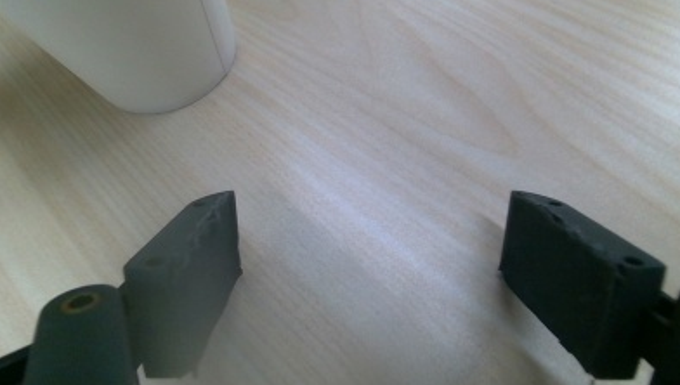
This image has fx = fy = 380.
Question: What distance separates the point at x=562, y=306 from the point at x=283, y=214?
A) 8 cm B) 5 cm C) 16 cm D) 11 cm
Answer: A

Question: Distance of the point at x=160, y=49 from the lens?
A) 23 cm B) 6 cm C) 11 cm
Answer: C

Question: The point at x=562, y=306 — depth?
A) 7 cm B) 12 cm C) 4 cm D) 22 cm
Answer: A

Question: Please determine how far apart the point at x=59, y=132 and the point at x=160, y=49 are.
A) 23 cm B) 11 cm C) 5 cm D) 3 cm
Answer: C

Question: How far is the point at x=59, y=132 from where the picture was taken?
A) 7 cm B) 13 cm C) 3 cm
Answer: B

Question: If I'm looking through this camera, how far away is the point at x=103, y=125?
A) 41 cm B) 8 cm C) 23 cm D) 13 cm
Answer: D

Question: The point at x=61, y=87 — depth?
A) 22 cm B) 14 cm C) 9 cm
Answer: B

